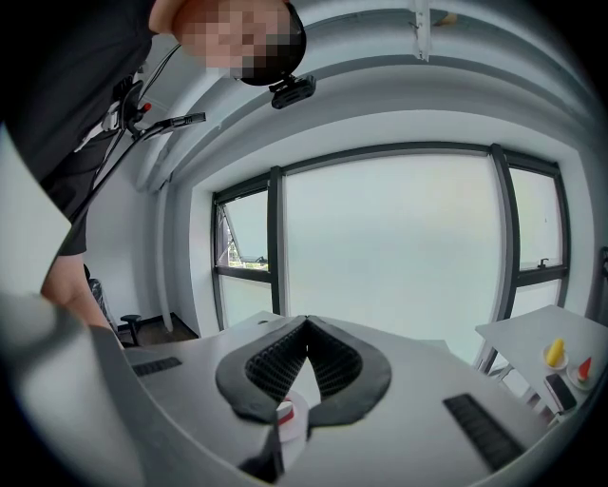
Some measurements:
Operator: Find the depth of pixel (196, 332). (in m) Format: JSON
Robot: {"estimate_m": 1.30}
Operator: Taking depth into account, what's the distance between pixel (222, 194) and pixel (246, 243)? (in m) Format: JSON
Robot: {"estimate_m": 0.59}
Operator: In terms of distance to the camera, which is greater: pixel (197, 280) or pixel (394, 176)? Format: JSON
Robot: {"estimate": "pixel (197, 280)"}
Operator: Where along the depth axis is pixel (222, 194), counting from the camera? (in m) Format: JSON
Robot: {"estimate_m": 1.38}
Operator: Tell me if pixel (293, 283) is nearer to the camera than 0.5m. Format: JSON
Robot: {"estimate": false}
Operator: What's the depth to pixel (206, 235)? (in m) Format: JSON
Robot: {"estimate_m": 1.38}
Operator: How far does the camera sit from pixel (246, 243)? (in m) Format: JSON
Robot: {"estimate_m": 1.54}
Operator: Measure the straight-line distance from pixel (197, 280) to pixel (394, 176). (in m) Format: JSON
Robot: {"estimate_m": 1.95}
